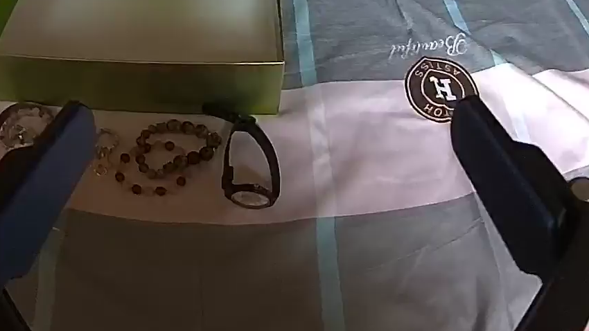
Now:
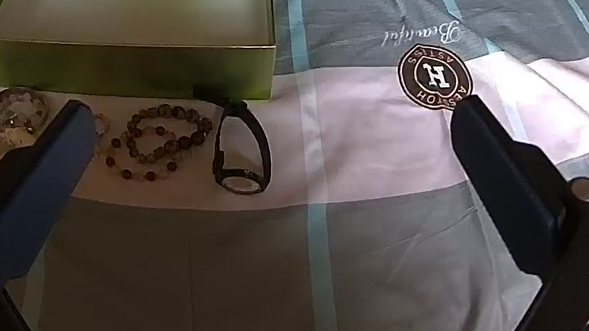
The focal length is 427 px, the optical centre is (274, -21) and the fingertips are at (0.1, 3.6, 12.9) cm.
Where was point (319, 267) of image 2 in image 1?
[328, 280]
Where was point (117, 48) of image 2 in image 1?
[125, 64]
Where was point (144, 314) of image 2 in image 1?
[155, 327]
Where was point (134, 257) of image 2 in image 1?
[145, 270]
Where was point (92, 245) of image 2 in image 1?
[103, 259]
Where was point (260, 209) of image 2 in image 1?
[270, 222]
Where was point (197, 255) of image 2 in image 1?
[207, 268]
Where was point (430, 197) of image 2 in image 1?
[438, 209]
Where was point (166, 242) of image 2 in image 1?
[177, 255]
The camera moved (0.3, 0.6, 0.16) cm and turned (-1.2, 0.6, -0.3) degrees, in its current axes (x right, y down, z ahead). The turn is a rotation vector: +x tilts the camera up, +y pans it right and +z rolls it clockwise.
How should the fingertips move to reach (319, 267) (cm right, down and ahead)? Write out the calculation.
Same point in image 1: (328, 280)
Lens distortion: too large to triangulate
Depth by eye: about 25.2 cm
Right of the camera: about 3.2 cm
Down from the camera: about 20.5 cm
From the fingertips = (right, down, depth) - fingertips = (3.2, 20.5, 25.2) - (0.1, 3.6, 12.9) = (3.1, 16.9, 12.3) cm
Between the fingers? no
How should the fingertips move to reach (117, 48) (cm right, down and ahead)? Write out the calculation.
Same point in image 1: (125, 64)
Lens distortion: small
Corrected for the turn = (125, 64) rotated by (1.2, -0.6, 0.3) degrees = (120, 54)
Shift in y = 54 - 48 = 6 px, too small to triangulate
Depth by eye: about 30.6 cm
Right of the camera: about -11.9 cm
Down from the camera: about 5.2 cm
From the fingertips = (right, down, depth) - fingertips = (-11.9, 5.2, 30.6) - (0.1, 3.6, 12.9) = (-12.0, 1.6, 17.7) cm
Between the fingers? no
